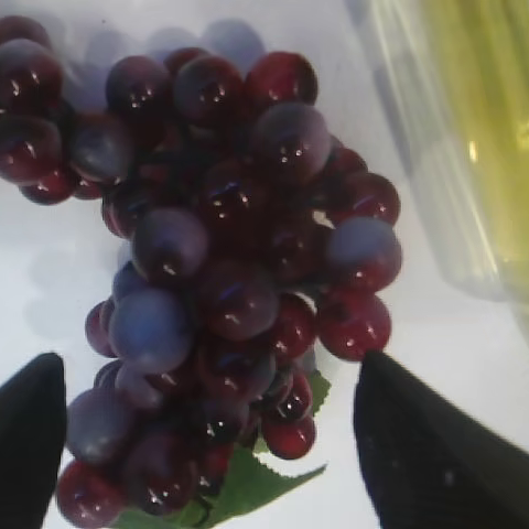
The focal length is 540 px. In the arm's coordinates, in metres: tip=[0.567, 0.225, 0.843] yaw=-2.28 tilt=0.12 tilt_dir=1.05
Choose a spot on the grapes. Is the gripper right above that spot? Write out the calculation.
Grapes: pixel (209, 266)
Where the gripper would land: (212, 372)
Gap right in the image: about -0.002 m
Gap up in the image: about 0.025 m
Image right, in the arm's axes = (cos(yaw), sin(yaw)) = (cos(-2.28), sin(-2.28)) = (-0.651, -0.759)
Image up, in the arm's axes = (-sin(yaw), cos(yaw)) = (0.759, -0.651)
Move = gap right * image right + gap up * image up = -0.002 * (-0.651, -0.759) + 0.025 * (0.759, -0.651) = (0.020, -0.015) m
Target = tip + move = (0.567, 0.225) + (0.020, -0.015) = (0.587, 0.210) m
Length of the move = sqrt(0.020^2 + (-0.015)^2) = 0.025 m
Lined up (within 0.02 m)? 0.025 >= 0.02, so no
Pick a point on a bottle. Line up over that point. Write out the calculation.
Bottle: pixel (463, 144)
Where the gripper would land: (212, 372)
Gap right in the image: about 0.070 m
Gap up in the image: about 0.041 m
Image right, in the arm's axes = (cos(yaw), sin(yaw)) = (cos(-2.28), sin(-2.28)) = (-0.651, -0.759)
Image up, in the arm's axes = (-sin(yaw), cos(yaw)) = (0.759, -0.651)
Move = gap right * image right + gap up * image up = 0.070 * (-0.651, -0.759) + 0.041 * (0.759, -0.651) = (-0.014, -0.080) m
Target = tip + move = (0.567, 0.225) + (-0.014, -0.080) = (0.553, 0.145) m
Length of the move = sqrt((-0.014)^2 + (-0.080)^2) = 0.081 m
Lined up before the move (within 0.02 m)? 0.081 >= 0.02, so no
